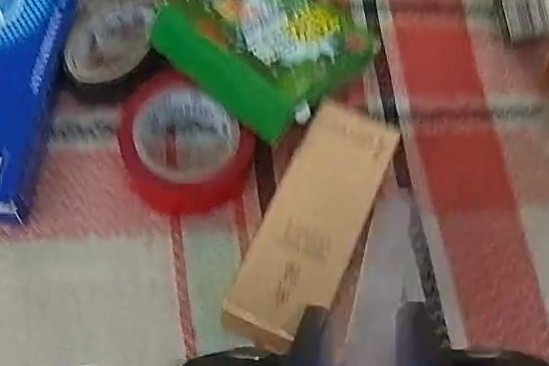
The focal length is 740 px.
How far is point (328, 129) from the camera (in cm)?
24.8
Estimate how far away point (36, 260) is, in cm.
23.1
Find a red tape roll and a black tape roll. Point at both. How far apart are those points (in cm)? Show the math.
Red tape roll: pixel (183, 145), depth ≈ 24.4 cm
Black tape roll: pixel (108, 46), depth ≈ 25.3 cm
Offset across the image ≈ 4.7 cm
Depth offset = 25.3 - 24.4 = 0.9 cm
Total distance = √(offset across the image² + depth offset²) = √(4.7² + 0.9²) = 4.8 cm
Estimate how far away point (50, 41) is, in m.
0.25
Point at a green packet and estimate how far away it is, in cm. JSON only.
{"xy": [263, 46], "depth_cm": 24.7}
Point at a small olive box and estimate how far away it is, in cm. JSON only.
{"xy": [546, 6], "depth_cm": 28.3}
